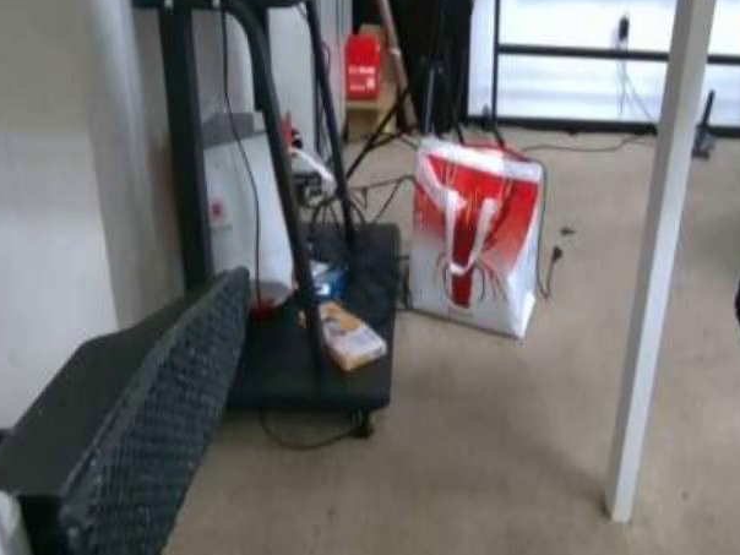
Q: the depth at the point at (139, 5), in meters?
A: 0.977 meters
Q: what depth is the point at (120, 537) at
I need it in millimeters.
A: 72 millimeters
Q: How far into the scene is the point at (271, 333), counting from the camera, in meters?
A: 1.211 meters
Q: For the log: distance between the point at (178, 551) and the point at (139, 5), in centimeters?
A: 63.1 centimeters
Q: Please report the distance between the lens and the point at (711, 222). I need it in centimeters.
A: 190.5 centimeters
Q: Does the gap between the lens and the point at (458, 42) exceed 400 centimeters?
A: no
